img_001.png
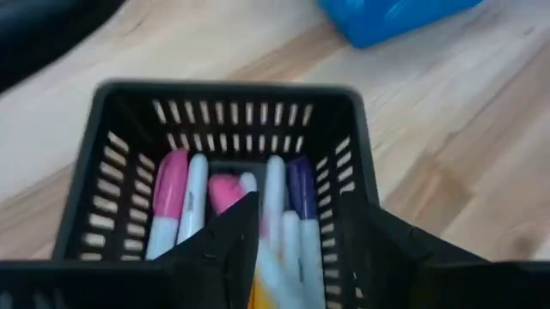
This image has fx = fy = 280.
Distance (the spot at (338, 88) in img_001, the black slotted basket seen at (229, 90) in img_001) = 47mm
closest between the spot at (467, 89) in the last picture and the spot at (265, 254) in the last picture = The spot at (265, 254) in the last picture
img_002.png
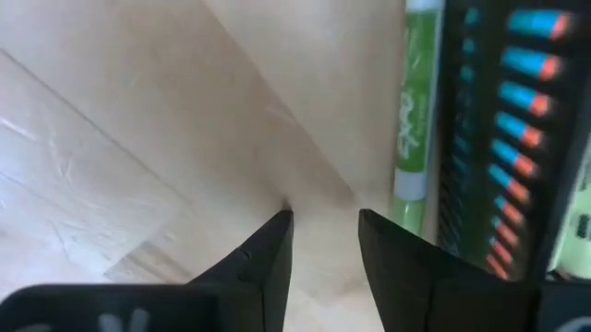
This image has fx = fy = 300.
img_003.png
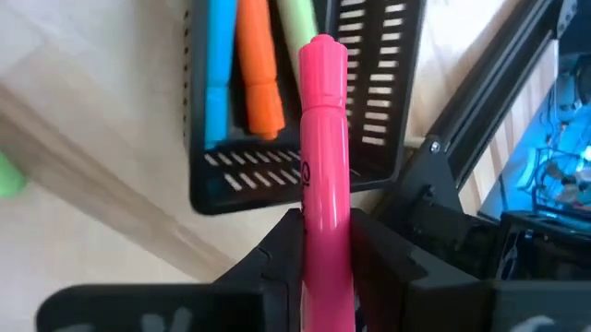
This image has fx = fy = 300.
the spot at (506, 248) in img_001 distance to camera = 161mm
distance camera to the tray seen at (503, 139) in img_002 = 76mm
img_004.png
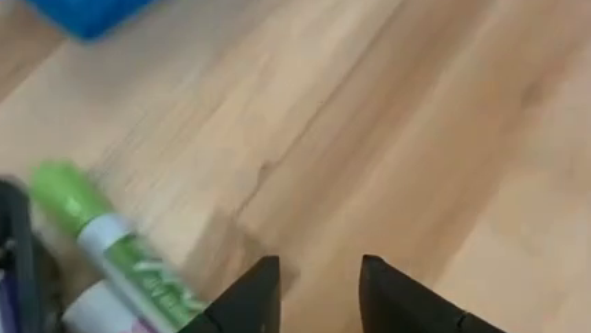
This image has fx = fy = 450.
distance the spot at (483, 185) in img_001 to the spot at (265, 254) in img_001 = 147mm
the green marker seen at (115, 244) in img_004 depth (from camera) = 148mm
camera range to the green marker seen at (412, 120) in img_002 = 96mm
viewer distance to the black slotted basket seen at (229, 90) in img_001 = 117mm
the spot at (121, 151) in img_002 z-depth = 89mm
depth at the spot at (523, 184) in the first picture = 177mm
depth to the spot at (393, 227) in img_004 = 175mm
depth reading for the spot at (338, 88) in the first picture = 122mm
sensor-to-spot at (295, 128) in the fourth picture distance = 181mm
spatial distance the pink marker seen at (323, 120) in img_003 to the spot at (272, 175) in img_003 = 50mm
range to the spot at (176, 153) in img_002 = 93mm
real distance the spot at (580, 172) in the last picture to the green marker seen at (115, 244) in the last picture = 188mm
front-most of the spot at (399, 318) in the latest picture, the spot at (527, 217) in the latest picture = The spot at (399, 318) in the latest picture
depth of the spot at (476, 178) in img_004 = 185mm
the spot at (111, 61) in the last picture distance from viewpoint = 180mm
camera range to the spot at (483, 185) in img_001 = 174mm
